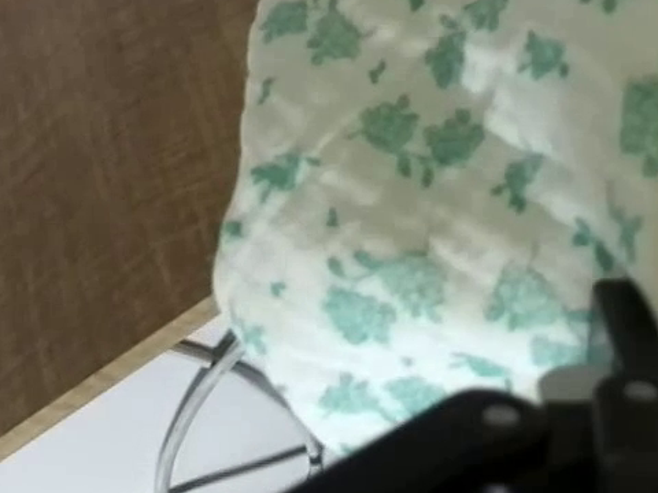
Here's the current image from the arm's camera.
Checking the spot at (69, 189) against the spot at (407, 26), the farther from the camera turns out to be the spot at (69, 189).
The spot at (121, 304) lies at roughly 12.3 inches from the camera.
Looking at the spot at (542, 43) and the spot at (181, 422), the camera sits closer to the spot at (542, 43).
The estimated depth of the spot at (111, 21) from the camera is 14.9 inches.
The spot at (559, 51) has a depth from the camera of 6.6 inches.
